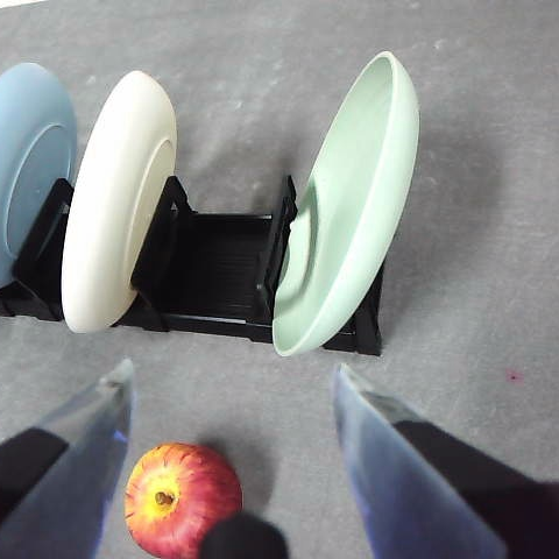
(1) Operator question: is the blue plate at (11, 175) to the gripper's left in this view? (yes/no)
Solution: Yes
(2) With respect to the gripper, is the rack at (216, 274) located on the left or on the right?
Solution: Left
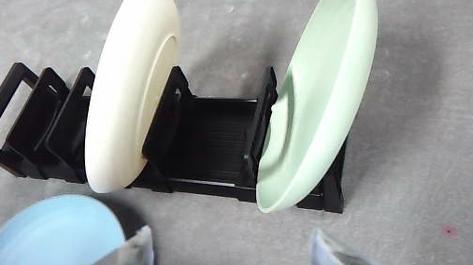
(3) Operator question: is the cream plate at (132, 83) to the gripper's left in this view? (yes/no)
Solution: Yes
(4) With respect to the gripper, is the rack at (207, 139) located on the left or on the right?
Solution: Left
